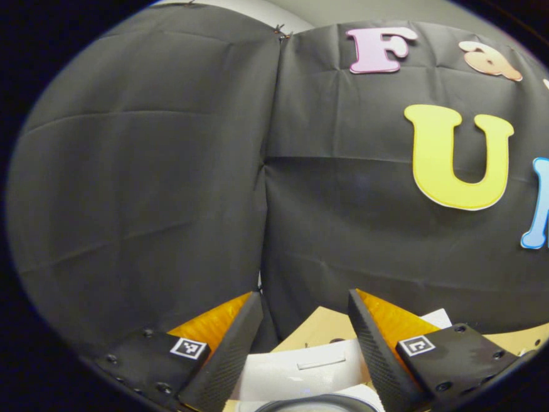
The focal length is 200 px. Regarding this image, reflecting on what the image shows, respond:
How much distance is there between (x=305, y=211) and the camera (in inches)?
26.79

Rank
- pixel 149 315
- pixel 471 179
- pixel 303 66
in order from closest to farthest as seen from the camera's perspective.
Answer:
1. pixel 471 179
2. pixel 149 315
3. pixel 303 66

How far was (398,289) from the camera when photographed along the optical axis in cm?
49.4

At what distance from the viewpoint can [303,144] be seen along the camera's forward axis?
2.153ft

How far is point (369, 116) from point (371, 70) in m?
0.212

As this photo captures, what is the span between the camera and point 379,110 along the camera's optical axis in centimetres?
47.6

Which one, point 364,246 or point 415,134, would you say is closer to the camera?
point 415,134

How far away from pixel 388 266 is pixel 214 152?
0.684m

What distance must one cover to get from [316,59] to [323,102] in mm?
257

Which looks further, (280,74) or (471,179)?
(280,74)

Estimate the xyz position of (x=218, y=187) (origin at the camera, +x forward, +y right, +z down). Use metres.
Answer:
(0.640, -0.185, -0.069)

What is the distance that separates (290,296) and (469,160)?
87.0 cm

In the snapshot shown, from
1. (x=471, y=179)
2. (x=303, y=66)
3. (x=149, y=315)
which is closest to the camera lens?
(x=471, y=179)

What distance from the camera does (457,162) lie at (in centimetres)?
35.9

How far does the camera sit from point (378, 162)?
0.506m

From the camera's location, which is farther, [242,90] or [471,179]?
[242,90]

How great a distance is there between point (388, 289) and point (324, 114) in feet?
2.271

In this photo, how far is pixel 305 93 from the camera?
0.626 metres

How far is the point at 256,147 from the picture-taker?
70.6cm

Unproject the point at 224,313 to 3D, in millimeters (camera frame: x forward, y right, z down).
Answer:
(111, -35, 79)

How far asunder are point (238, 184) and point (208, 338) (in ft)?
2.071

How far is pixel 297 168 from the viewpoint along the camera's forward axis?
68.3cm

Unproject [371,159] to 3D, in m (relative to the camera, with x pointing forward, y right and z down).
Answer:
(0.517, 0.278, -0.157)
